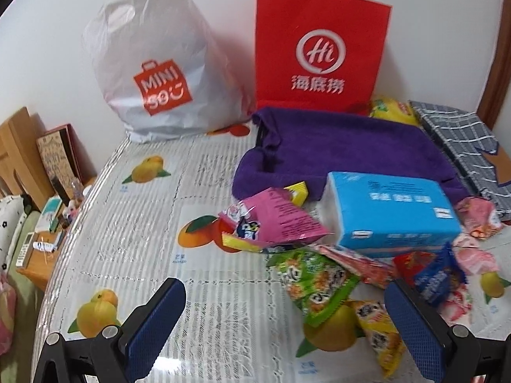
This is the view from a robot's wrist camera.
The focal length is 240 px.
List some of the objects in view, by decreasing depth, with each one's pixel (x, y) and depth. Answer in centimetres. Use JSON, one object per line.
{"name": "yellow snack bag", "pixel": [385, 108], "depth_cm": 45.1}
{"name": "purple towel", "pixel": [293, 146], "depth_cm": 39.1}
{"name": "pink snack bag", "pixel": [478, 216], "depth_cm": 25.5}
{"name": "pink snack bag", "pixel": [473, 260], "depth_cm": 23.1}
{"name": "blue tissue pack", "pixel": [373, 215], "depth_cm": 22.2}
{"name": "pink snack bag", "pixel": [269, 218], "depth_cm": 21.4}
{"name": "green snack bag", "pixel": [315, 283], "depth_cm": 19.5}
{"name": "blue snack bag", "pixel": [441, 277], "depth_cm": 19.1}
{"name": "yellow snack bag", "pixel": [378, 327], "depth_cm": 16.9}

